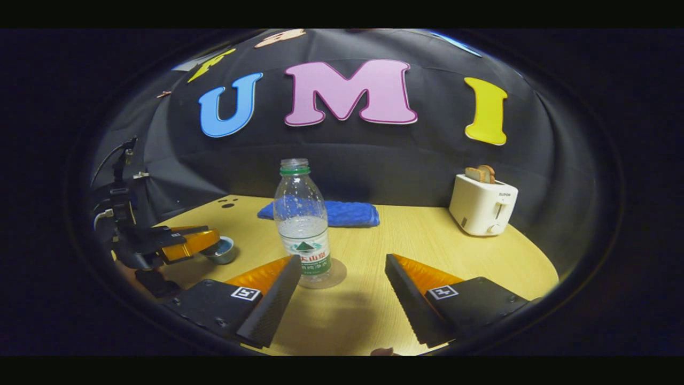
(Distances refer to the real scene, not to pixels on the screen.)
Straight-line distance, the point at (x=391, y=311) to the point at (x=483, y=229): 35 cm.
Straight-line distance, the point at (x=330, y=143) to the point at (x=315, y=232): 41 cm.
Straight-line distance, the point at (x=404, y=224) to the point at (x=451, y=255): 18 cm.
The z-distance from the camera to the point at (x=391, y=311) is 20 cm.
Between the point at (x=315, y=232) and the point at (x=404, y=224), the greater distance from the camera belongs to the point at (x=404, y=224).
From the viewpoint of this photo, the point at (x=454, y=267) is 27 cm away.
